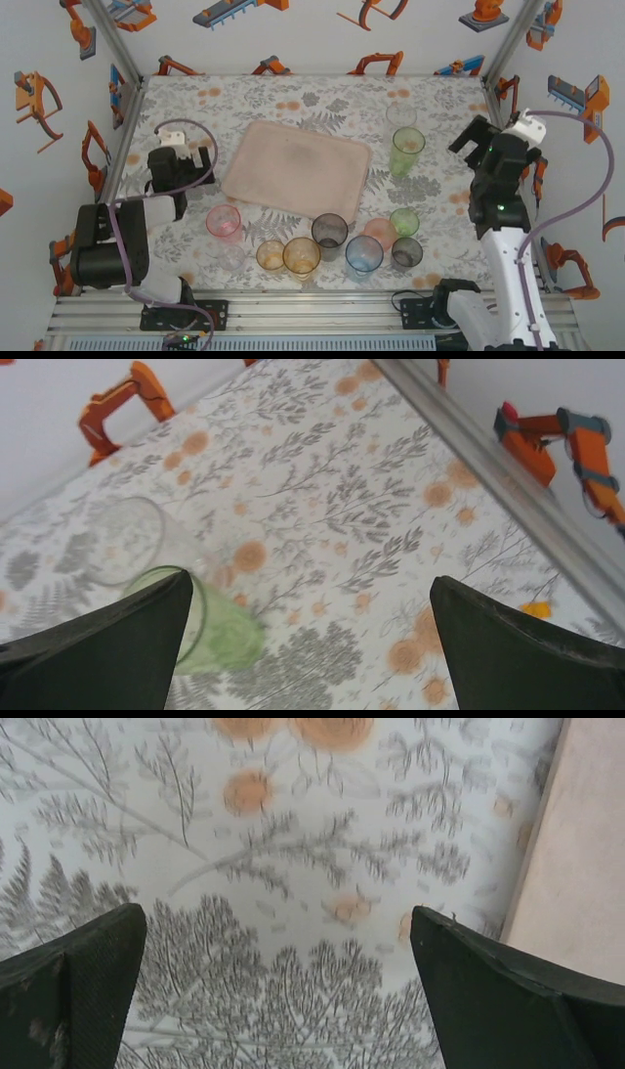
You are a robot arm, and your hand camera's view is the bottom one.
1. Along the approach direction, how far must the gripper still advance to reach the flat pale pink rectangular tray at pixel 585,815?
Estimated 61 mm.
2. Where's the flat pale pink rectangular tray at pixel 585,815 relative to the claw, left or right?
I'm going with right.
